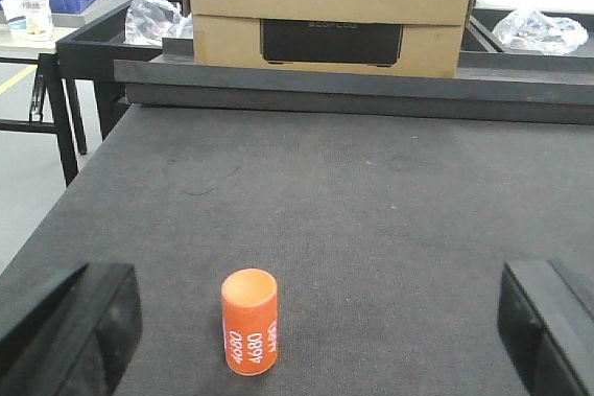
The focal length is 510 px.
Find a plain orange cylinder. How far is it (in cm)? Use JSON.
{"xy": [248, 293], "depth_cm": 41.6}
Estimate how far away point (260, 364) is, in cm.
43.6
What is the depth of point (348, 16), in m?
0.85
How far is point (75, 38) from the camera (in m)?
1.27
